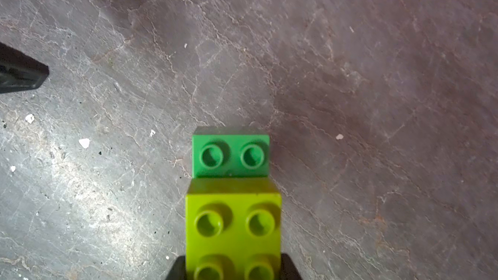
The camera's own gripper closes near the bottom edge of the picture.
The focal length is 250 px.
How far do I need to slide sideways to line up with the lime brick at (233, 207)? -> right: 0.1 centimetres
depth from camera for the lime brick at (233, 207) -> 8.0 centimetres
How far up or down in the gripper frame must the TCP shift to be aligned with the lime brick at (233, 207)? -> up: 3.2 centimetres
